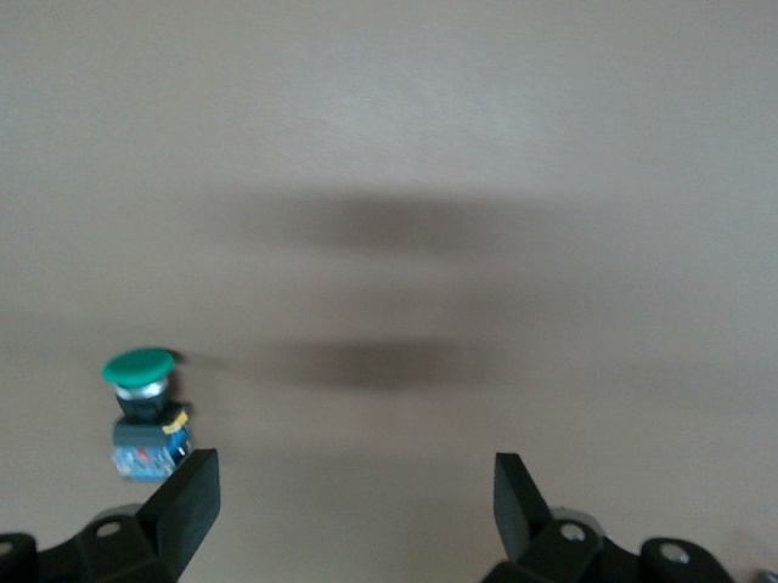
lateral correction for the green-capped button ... Left.
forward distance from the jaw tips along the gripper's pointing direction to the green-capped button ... 11.2cm.
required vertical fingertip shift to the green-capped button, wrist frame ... Up: 0.2cm.
